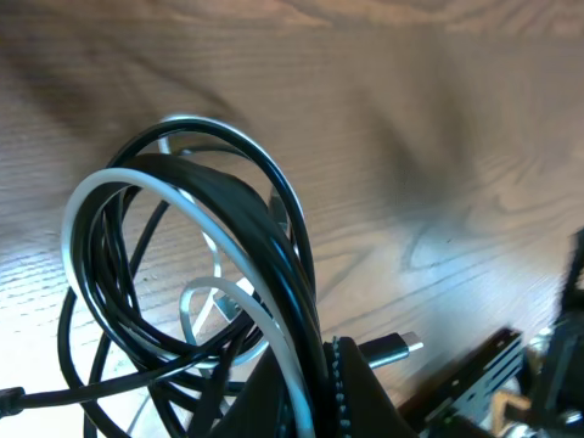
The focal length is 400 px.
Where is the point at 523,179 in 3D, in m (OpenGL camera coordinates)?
(0.304, 0.052, -0.498)

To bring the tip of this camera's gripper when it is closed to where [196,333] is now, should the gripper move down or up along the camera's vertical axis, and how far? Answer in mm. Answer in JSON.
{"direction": "down", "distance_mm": 41}

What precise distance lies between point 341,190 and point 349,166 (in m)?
0.02

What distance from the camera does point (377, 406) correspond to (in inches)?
2.42

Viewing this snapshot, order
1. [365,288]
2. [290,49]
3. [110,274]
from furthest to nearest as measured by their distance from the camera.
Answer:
[365,288] > [290,49] > [110,274]

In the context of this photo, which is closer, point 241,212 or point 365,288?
point 241,212

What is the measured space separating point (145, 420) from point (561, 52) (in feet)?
2.03

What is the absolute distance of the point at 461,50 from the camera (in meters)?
0.37

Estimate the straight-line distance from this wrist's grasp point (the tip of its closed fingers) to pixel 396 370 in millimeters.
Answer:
345

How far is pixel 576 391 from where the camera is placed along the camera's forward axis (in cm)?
20.7

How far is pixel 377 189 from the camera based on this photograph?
33.8cm

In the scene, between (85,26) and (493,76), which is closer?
(85,26)

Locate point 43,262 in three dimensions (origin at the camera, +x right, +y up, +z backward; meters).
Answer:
(-0.125, -0.022, -0.205)

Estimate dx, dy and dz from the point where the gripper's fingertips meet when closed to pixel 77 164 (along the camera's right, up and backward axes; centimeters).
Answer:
(-11.3, 6.1, -11.1)

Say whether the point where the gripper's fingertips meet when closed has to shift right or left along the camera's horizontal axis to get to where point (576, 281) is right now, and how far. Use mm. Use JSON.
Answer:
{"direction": "right", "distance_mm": 212}

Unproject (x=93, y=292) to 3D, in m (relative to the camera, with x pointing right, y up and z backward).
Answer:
(-0.066, -0.024, -0.135)

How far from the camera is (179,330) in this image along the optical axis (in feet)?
0.83

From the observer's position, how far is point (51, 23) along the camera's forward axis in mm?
190

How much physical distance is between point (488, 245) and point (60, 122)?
45.4 centimetres

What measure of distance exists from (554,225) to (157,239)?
23.35 inches

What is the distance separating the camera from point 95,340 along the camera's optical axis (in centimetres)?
22.5

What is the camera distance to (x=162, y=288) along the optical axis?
0.24 metres

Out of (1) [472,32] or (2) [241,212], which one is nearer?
(2) [241,212]

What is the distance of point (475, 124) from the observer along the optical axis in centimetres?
41.0

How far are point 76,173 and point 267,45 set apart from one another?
0.14 m

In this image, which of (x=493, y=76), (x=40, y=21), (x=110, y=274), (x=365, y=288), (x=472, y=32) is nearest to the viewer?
(x=110, y=274)

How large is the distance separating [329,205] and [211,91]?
4.84 inches
